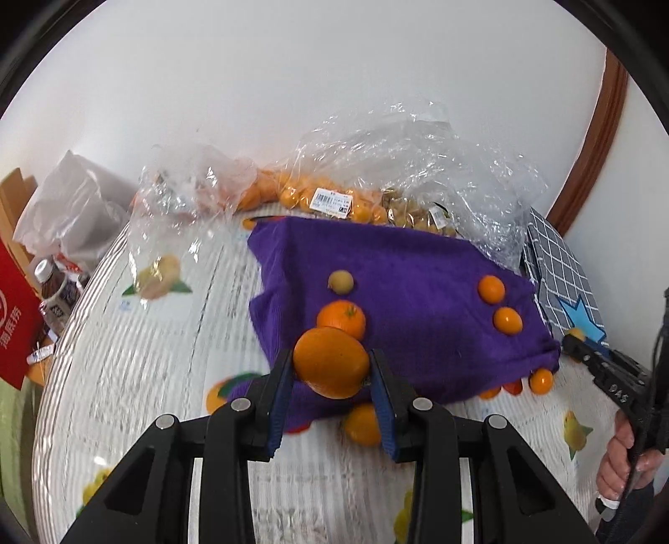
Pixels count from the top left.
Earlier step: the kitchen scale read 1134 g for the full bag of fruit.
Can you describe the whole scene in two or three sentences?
A table with a fruit-print cover stands against a pale wall, with a purple cloth spread over it and round fruit scattered on and around the cloth. Clear plastic bags of fruit lie along the back, and a white bag and a red item are at the left. A gripper reaches in from the bottom, and a person's hand holds a black device at the right.
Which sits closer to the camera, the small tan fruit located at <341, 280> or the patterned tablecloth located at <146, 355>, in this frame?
patterned tablecloth
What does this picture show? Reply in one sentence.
A black gripper is at an orange above a table where more fruit lies on and around a cloth.
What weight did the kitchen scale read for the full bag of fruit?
1134 g
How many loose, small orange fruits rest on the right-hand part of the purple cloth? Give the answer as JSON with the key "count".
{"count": 2}
